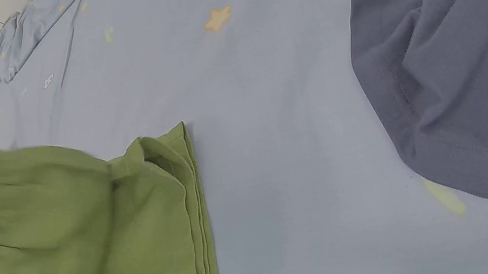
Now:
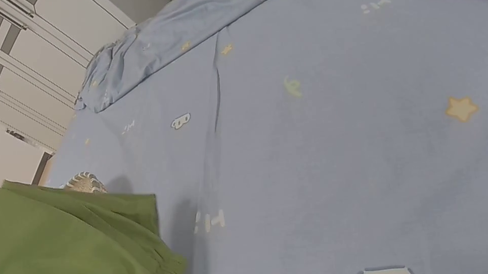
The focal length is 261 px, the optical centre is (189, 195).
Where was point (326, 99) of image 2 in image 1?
[124, 40]
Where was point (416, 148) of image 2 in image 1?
[168, 69]
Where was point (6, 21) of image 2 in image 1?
out of view
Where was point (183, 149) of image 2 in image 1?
[45, 107]
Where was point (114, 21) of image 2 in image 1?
out of view
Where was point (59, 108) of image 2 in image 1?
out of view
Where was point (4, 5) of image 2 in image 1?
out of view
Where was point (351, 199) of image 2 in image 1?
[119, 126]
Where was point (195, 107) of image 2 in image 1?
[56, 67]
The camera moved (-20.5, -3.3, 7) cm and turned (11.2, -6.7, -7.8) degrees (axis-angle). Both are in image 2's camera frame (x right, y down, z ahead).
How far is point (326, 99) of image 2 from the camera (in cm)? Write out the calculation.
In image 1: (124, 40)
Lens distortion: too large to triangulate
Depth ≈ 30.9 cm
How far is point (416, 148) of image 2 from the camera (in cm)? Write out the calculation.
In image 1: (168, 69)
Lens distortion: too large to triangulate
Depth ≈ 21.1 cm
